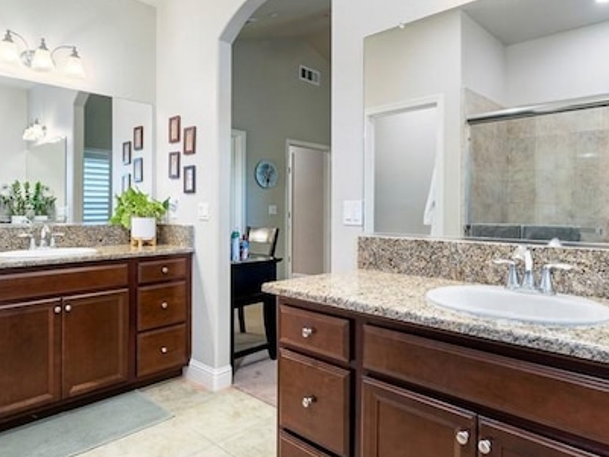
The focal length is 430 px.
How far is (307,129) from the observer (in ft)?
19.8

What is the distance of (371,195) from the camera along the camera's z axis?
6.58 ft

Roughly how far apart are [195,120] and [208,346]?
156cm

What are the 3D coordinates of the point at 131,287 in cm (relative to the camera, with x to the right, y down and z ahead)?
(-106, 37, 279)

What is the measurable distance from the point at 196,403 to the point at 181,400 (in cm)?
11

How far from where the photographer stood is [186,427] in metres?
2.42

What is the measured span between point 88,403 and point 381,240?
2.06 meters

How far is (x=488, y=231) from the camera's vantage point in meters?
1.61

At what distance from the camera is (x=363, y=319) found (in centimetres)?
131

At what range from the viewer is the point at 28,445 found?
227cm

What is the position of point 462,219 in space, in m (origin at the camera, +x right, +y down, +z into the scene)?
(0.65, -0.04, 1.69)

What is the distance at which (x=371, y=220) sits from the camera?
2003 millimetres

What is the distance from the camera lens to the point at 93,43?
311 centimetres

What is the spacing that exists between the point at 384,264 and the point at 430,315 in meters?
0.81

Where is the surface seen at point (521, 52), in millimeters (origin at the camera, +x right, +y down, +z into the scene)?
(808, -654, 1514)

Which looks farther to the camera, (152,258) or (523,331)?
(152,258)

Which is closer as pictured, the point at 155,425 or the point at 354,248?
the point at 354,248

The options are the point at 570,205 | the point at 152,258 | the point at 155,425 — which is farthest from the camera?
the point at 152,258

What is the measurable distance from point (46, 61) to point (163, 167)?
97 cm

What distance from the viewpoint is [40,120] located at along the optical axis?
2968 millimetres

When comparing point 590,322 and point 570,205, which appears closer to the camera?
point 590,322

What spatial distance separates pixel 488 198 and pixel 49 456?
233 cm

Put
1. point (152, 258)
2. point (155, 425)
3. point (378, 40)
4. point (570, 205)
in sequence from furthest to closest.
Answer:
point (152, 258)
point (155, 425)
point (378, 40)
point (570, 205)
